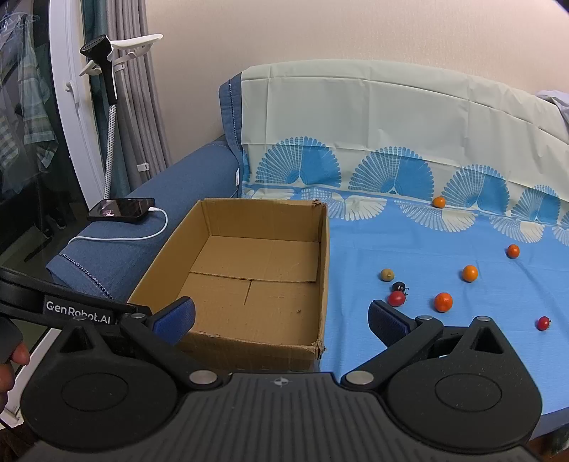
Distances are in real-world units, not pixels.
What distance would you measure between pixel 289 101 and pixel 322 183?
27.2 cm

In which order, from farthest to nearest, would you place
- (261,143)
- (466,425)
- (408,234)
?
(261,143) > (408,234) > (466,425)

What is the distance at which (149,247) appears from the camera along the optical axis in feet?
1.493

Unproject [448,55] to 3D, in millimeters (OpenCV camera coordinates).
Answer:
(551, -605, 596)

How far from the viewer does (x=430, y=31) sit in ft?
1.867

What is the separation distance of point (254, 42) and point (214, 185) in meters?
0.569

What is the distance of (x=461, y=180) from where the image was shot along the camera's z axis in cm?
66.7

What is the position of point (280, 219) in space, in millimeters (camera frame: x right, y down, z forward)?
(-4, -41, 568)

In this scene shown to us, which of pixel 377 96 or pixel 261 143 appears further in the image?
pixel 261 143

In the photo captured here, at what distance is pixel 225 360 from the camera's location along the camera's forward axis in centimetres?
31.4

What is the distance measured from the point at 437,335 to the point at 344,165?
73.5 centimetres

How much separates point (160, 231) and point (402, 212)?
61.8 cm

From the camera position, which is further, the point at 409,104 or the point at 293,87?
the point at 293,87

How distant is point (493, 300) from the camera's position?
0.419 metres

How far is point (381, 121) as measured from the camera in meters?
0.674

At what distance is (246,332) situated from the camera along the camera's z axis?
0.409 meters

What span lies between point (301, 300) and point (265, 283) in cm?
8.0

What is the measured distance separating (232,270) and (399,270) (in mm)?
351

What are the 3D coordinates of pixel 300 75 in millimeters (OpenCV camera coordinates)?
(53, -480, 680)

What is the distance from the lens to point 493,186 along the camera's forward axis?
63.0cm

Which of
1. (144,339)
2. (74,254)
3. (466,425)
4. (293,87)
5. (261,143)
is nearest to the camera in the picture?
(466,425)

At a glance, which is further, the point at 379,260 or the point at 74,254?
the point at 379,260

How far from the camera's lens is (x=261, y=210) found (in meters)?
0.563
